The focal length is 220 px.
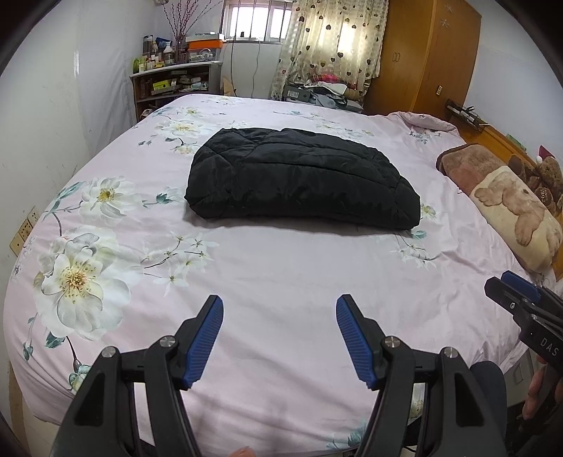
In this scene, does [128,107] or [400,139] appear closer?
[400,139]

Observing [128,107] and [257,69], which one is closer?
[128,107]

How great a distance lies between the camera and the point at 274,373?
0.730 ft

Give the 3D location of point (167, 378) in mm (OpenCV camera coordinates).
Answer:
(-37, 45, 57)

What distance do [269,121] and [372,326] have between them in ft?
2.83

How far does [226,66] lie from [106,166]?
1.77 m

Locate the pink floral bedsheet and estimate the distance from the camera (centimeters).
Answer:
[281,275], 31.6 centimeters

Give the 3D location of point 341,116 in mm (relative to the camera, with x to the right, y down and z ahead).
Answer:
(359, -708, 1044)

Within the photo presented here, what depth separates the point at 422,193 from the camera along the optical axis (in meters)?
0.59

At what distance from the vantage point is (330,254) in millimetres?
356

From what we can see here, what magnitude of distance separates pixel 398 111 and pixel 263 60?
1.25m

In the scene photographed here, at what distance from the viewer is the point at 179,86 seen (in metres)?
1.32

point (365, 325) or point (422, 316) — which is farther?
point (422, 316)

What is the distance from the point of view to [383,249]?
1.261ft

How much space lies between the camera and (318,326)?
10.64 inches

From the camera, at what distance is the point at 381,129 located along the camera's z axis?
1027 millimetres

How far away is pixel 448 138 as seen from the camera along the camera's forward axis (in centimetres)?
92.5

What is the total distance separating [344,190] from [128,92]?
5.958ft
